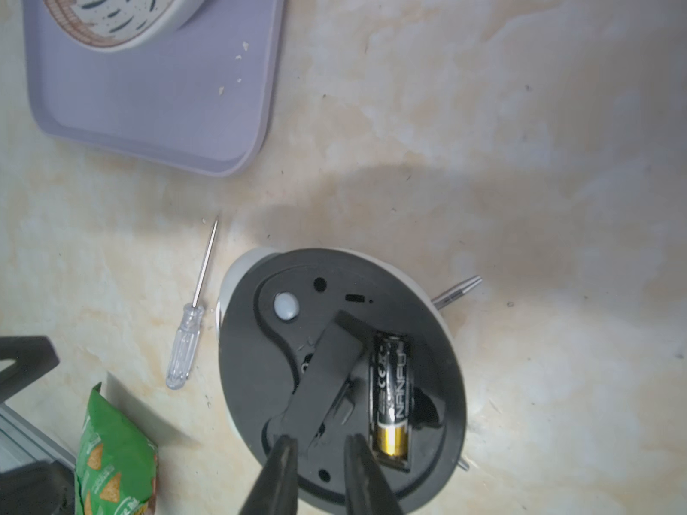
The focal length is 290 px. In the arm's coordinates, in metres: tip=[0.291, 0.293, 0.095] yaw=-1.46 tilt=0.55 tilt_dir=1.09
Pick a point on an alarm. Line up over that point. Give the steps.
Alarm: pixel (250, 379)
Going straight down, the gripper lands at: (353, 393)
Offset right in the image ~ -0.051 m
Offset up in the image ~ -0.004 m
Image right, in the arm's axes = (cos(yaw), sin(yaw)) = (cos(-1.46), sin(-1.46)) = (0.111, -0.994)
Image up, in the arm's axes = (-sin(yaw), cos(yaw)) = (0.994, 0.111)
Move = offset right * image right + offset up * image up = -0.051 * (0.111, -0.994) + (-0.004) * (0.994, 0.111) = (-0.010, 0.050) m
New position = tip + move = (0.291, 0.293) + (-0.010, 0.050) = (0.281, 0.343) m
Distance to move = sqrt((-0.010)**2 + 0.050**2) = 0.051 m
Lined up to begin with (within 0.02 m)? 0.051 >= 0.02, so no
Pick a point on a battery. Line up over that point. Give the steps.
Battery: pixel (392, 392)
Going straight down, the gripper lands at: (353, 393)
Offset right in the image ~ 0.017 m
Offset up in the image ~ 0.005 m
Image right, in the arm's axes = (cos(yaw), sin(yaw)) = (cos(-1.46), sin(-1.46)) = (0.111, -0.994)
Image up, in the arm's axes = (-sin(yaw), cos(yaw)) = (0.994, 0.111)
Move = offset right * image right + offset up * image up = 0.017 * (0.111, -0.994) + 0.005 * (0.994, 0.111) = (0.007, -0.016) m
New position = tip + move = (0.291, 0.293) + (0.007, -0.016) = (0.298, 0.277) m
Distance to move = sqrt(0.007**2 + (-0.016)**2) = 0.017 m
Lined up to begin with (within 0.02 m)? 0.017 < 0.02, so yes
